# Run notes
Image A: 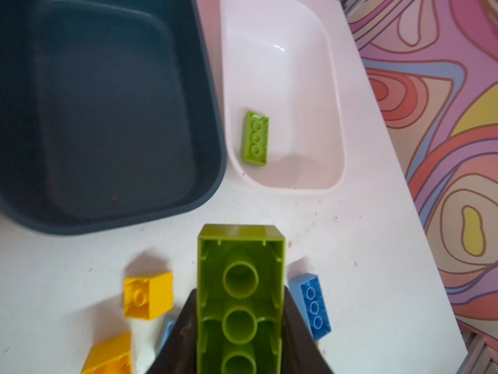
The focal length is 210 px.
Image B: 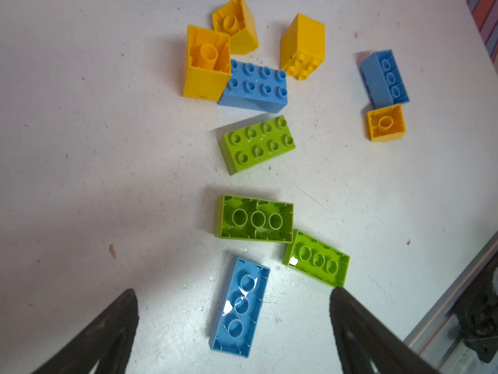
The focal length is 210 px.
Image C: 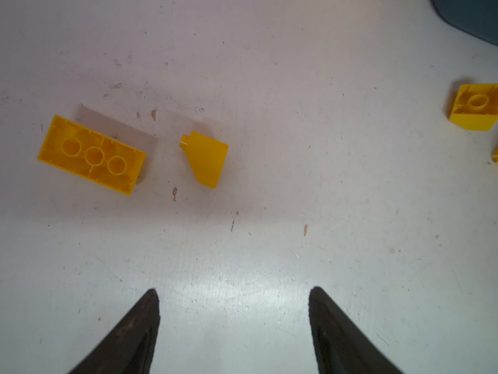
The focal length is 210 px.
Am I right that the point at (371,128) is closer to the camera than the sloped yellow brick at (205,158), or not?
no

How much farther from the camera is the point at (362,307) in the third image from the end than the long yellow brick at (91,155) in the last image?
19.4 centimetres

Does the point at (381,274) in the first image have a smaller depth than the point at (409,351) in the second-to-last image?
no

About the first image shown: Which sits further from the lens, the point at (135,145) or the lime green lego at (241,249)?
the point at (135,145)

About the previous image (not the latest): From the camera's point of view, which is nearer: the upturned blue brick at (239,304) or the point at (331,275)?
the upturned blue brick at (239,304)

